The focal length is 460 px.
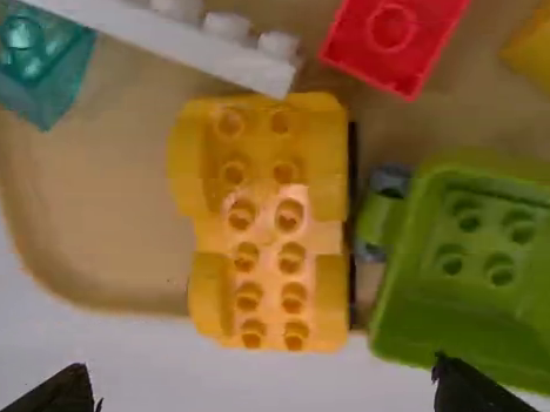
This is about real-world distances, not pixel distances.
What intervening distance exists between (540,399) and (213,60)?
19.4 centimetres

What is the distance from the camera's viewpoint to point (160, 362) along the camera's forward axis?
0.22 metres

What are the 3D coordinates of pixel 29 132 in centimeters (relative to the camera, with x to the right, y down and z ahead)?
(-9.7, -2.9, 17.8)

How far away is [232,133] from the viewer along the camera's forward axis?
5.70 inches

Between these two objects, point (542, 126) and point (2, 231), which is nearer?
point (542, 126)

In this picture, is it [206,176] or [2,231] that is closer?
[206,176]

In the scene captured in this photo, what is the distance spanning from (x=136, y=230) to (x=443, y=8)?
137mm

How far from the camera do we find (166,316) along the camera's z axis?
19.8 centimetres

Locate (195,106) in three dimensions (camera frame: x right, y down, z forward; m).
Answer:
(-0.026, -0.032, 0.149)

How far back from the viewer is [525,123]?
15.2 centimetres

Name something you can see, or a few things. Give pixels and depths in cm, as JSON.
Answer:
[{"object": "green bin", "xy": [489, 286], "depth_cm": 14.4}, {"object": "tray", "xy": [112, 216], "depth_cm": 18.9}]

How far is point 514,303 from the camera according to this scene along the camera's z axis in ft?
0.48

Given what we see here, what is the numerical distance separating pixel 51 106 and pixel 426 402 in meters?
0.20

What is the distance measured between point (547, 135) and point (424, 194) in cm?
5.9

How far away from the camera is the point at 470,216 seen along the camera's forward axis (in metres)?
0.14

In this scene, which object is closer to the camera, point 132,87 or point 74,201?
point 132,87

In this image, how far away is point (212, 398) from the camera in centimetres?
22.6

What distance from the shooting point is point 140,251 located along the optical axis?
19.4 cm
